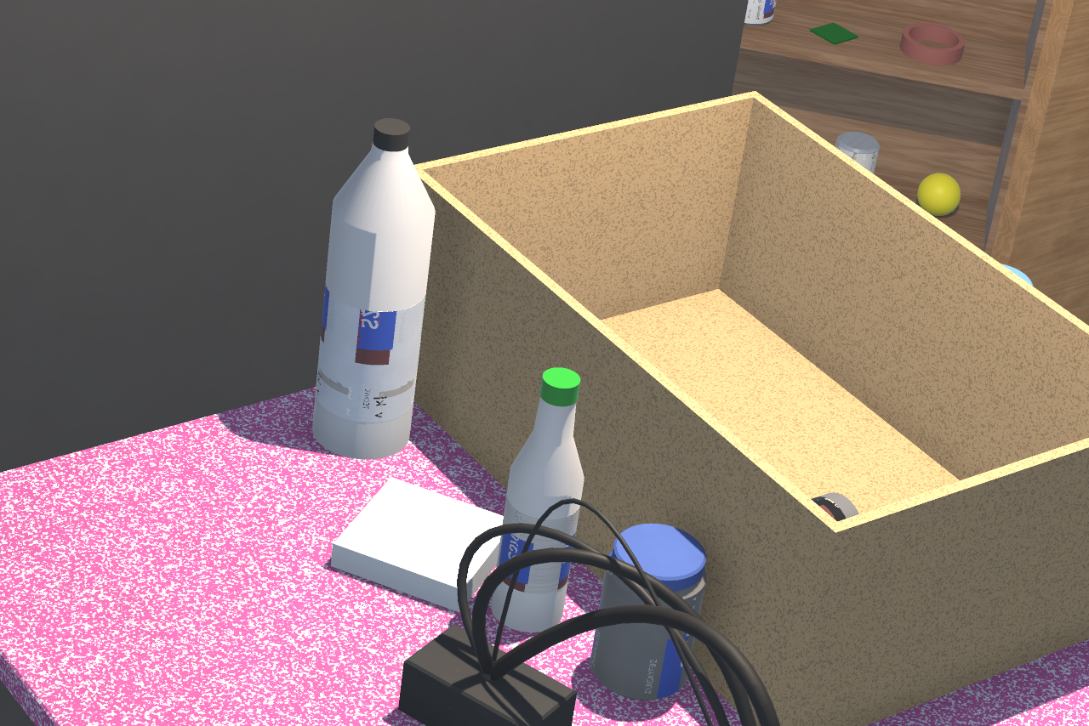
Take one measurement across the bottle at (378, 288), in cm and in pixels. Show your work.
True size: about 8.7 cm
Endpoints: (325, 284), (426, 293)
Size in pixels = sqrt((426 - 325)^2 + (293 - 284)^2) = 101 px
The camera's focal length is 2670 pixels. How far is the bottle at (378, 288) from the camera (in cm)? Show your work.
Depth = focal length * true size / size in pixels = 2670 * 8.7 / 101 = 230.0 cm
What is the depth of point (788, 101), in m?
4.173
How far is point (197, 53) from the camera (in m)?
2.571
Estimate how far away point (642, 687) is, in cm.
212.3
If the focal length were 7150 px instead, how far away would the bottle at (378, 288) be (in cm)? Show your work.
Depth = focal length * true size / size in pixels = 7150 * 8.7 / 101 = 615.9 cm
